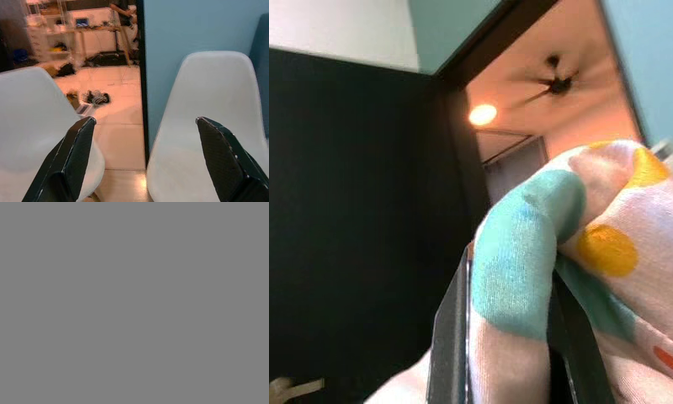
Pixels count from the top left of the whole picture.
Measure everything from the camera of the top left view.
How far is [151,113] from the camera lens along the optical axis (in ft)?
2.830

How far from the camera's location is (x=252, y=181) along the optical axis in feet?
0.213

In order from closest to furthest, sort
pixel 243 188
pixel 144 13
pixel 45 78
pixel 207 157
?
pixel 243 188 → pixel 207 157 → pixel 144 13 → pixel 45 78

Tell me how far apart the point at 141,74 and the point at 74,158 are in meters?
0.718

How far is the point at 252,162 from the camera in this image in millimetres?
69

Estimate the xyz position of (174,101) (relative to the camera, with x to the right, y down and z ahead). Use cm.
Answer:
(16.6, 0.4, 73.4)

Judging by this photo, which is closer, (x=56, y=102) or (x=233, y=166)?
(x=233, y=166)

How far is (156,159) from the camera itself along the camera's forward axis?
2.191ft

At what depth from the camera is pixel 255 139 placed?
637mm

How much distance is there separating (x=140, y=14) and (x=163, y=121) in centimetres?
45.7

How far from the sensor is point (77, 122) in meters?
0.104

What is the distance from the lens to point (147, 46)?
708mm

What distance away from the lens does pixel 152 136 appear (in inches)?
36.59

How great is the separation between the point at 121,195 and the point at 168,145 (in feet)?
1.681

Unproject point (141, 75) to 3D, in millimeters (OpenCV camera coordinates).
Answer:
(24, -111, 784)

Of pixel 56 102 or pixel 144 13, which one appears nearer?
pixel 144 13
